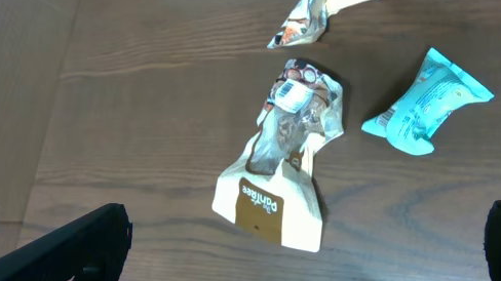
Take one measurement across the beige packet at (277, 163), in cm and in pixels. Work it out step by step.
True span ≈ 22.1 cm
Edges: (263, 237), (299, 60)
Apparent span = √((299 − 263)² + (237 − 60)²) = 181 px
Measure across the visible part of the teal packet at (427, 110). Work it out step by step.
True span ≈ 11.4 cm
Edges: (394, 147), (463, 71)
Apparent span = √((463 − 394)² + (147 − 71)²) = 103 px
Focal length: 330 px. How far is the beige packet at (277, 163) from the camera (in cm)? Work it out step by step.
Distance = focal length × true span ÷ apparent span = 330 × 22.1 ÷ 181 = 40.3 cm
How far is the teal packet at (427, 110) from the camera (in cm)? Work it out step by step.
Distance = focal length × true span ÷ apparent span = 330 × 11.4 ÷ 103 = 36.5 cm
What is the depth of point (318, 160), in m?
0.412
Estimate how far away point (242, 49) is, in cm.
50.0
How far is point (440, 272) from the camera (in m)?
0.337
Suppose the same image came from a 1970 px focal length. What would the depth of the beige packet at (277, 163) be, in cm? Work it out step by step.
Distance = focal length × true span ÷ apparent span = 1970 × 22.1 ÷ 181 = 240.5 cm
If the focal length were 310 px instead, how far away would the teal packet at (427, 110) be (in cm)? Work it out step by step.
Distance = focal length × true span ÷ apparent span = 310 × 11.4 ÷ 103 = 34.3 cm
